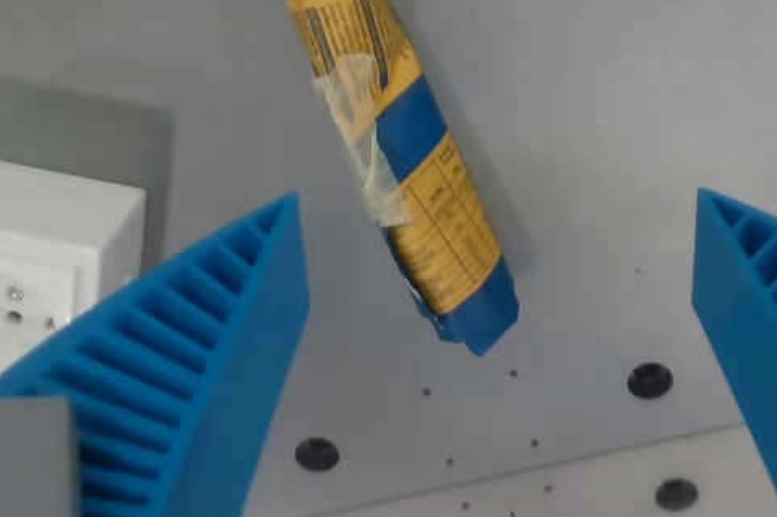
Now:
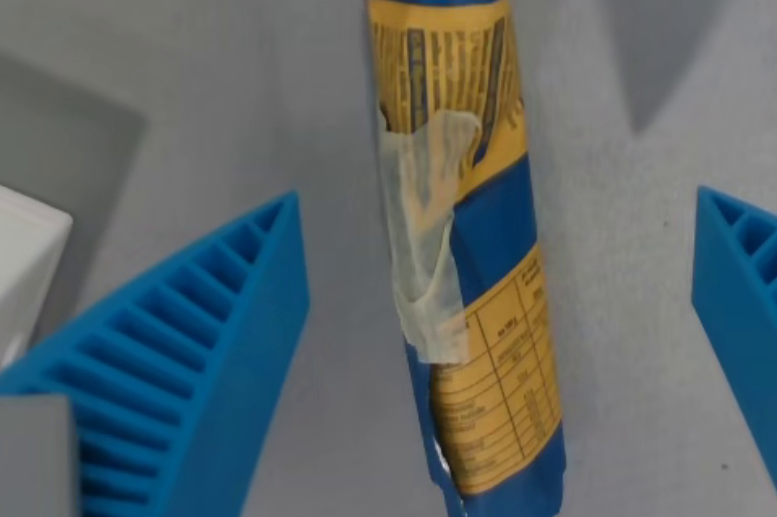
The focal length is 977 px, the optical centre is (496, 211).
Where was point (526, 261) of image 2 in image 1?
[440, 147]
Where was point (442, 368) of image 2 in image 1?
[396, 228]
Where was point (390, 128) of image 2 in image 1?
[317, 75]
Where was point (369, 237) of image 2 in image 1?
[339, 159]
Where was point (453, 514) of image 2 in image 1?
[437, 331]
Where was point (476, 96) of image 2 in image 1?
[363, 41]
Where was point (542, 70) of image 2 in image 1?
[419, 16]
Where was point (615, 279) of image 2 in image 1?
[516, 150]
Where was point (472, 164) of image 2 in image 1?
[381, 88]
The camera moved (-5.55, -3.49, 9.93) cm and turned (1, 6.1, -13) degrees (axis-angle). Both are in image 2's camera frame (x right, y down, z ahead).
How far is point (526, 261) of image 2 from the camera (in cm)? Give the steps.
Match in image 1: (440, 147)
Lens distortion: small
Corrected for the turn = (440, 147) rotated by (-1, -6.1, 13) degrees = (350, 140)
Shift in x = 350 − 526 = -176 px
Pixels from centre = 350 − 496 = -146 px
Depth = (focal length × move right − pixels from centre × move ahead) ÷ shift = (977 × (-5.55) − (-146) × 9.93) ÷ (-176) = (-5422.35 − (-1449.78)) ÷ (-176) = -3972.57 ÷ (-176) = 22.6 cm
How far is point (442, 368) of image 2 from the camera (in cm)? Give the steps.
Match in image 1: (396, 228)
Lens distortion: small
Corrected for the turn = (396, 228) rotated by (-1, -6.1, 13) degrees = (287, 210)
Shift in y = 210 − 368 = -158 px
Pixels from centre = 210 − 211 = -1 px
Depth = (focal length × move down − pixels from centre × move ahead) ÷ shift = (977 × (-3.49) − (-1) × 9.93) ÷ (-158) = (-3409.73 − (-9.93)) ÷ (-158) = -3399.8 ÷ (-158) = 21.5 cm
